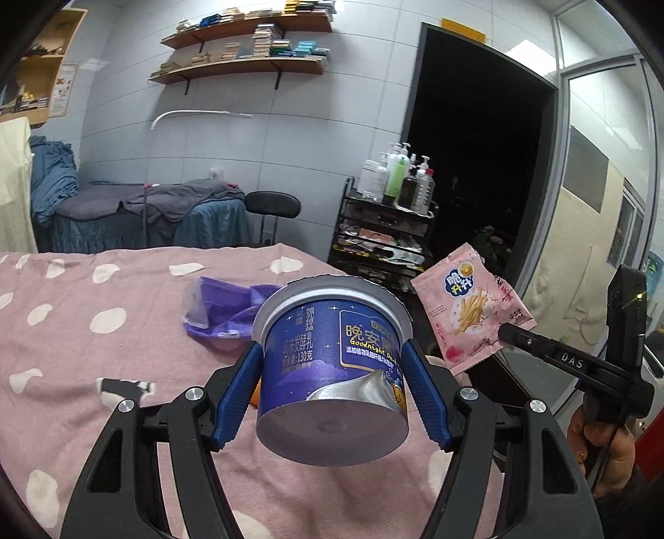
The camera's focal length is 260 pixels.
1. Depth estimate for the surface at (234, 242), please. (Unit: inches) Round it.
48
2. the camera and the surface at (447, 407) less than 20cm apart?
yes
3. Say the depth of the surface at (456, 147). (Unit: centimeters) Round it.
201
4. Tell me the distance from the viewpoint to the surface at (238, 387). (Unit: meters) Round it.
0.08
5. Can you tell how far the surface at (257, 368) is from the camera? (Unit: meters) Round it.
0.10
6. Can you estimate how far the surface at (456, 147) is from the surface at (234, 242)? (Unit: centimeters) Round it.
215
